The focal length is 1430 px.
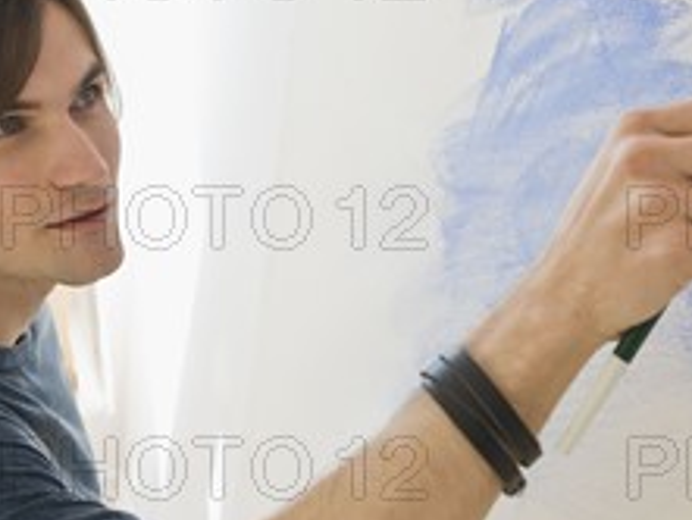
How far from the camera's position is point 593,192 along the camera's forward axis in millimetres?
649

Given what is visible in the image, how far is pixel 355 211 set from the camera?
116 cm

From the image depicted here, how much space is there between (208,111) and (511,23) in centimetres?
99

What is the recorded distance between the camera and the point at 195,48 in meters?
1.96

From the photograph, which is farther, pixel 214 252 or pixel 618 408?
pixel 214 252

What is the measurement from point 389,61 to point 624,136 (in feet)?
1.61

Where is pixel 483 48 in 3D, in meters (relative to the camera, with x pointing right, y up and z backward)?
(0.09, 0.14, -0.95)

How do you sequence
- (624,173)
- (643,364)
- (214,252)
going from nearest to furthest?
(624,173) < (643,364) < (214,252)

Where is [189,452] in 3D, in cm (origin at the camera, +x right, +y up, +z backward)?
(-21, -26, -191)

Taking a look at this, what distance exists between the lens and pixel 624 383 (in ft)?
2.63

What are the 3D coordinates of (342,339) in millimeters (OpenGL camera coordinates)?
(-3, -67, -1197)

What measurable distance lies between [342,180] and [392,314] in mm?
166

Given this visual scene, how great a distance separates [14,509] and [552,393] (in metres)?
0.32

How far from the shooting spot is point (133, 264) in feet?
8.26

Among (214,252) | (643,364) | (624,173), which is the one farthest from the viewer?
(214,252)

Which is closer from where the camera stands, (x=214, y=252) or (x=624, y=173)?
(x=624, y=173)

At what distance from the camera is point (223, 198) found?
1711 mm

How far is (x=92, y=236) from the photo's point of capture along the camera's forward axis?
1050 millimetres

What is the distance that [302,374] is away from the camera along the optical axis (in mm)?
1308

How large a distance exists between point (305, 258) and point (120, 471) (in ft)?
4.55

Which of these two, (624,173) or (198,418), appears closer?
(624,173)

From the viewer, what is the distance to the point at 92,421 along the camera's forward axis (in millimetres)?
2892
